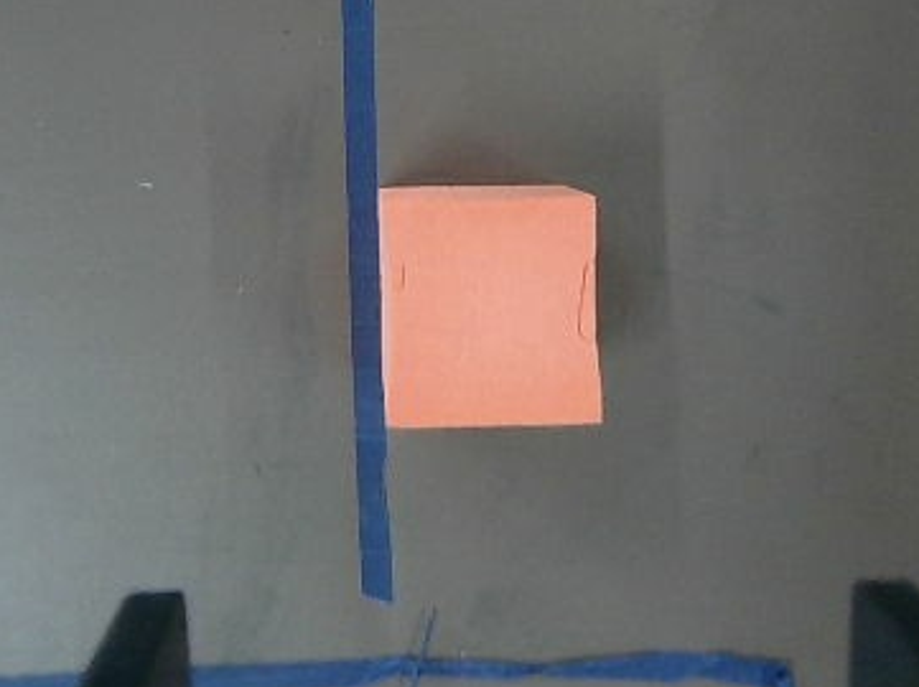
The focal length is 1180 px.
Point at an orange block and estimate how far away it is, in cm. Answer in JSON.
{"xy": [484, 263], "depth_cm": 32.0}
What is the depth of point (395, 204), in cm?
32.1
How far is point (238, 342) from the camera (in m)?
0.38
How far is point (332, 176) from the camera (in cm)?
37.2
